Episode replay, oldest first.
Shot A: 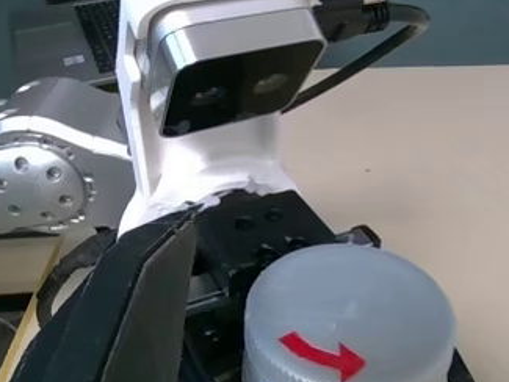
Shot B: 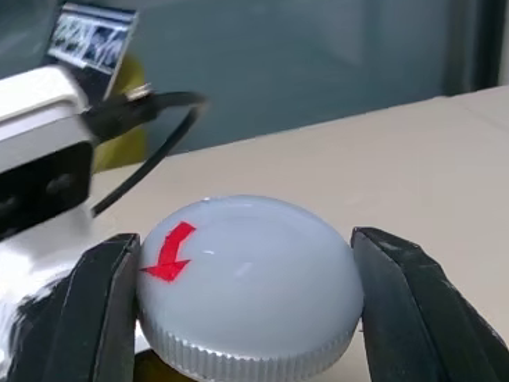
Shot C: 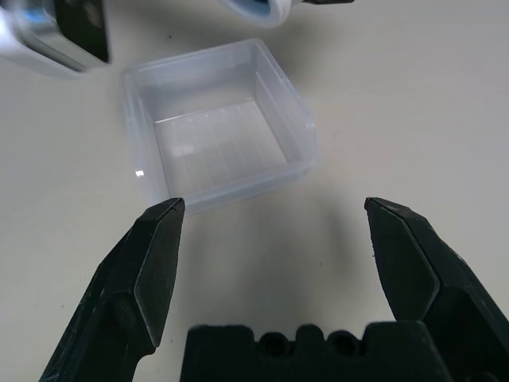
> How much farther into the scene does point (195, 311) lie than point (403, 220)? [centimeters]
about 7.2 cm
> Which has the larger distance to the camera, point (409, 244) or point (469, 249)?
point (469, 249)
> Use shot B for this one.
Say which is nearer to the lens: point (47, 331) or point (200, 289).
point (47, 331)
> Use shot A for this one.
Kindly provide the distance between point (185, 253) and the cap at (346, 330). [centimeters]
about 3.7 cm
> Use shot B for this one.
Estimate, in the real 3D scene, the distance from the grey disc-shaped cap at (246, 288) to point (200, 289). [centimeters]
about 1.0 cm
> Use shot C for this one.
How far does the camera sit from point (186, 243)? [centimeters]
about 19.5 cm
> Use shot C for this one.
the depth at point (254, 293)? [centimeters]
about 17.7 cm
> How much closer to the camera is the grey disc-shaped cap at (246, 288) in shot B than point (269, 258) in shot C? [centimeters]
7.4 cm
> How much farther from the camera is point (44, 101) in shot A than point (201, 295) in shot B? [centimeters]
12.9 cm
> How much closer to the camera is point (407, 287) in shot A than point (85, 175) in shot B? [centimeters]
2.7 cm
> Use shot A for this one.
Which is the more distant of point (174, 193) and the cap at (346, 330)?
point (174, 193)
